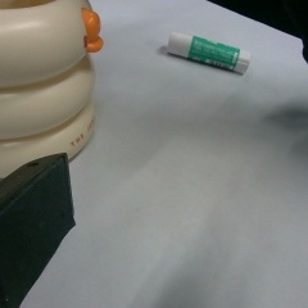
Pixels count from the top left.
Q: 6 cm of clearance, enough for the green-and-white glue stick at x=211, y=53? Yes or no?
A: yes
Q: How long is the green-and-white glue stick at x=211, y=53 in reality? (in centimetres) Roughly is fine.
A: I'd say 10 cm.
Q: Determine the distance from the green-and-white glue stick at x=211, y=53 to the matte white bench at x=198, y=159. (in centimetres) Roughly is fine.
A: It's about 16 cm.
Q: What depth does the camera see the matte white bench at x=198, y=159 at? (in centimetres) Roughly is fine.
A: Looks like 22 cm.
